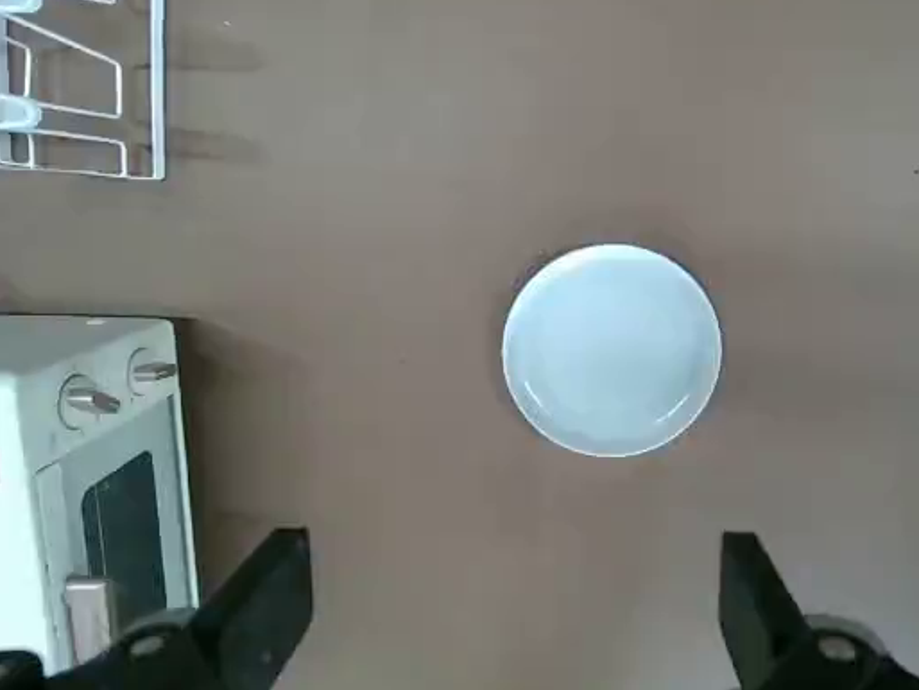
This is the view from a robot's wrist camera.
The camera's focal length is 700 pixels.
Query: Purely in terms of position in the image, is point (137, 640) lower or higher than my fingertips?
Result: lower
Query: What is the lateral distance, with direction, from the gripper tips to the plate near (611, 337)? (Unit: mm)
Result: 48 mm right
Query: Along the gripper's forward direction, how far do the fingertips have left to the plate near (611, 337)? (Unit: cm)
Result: 44.0 cm
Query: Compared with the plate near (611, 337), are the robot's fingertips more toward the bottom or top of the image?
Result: bottom
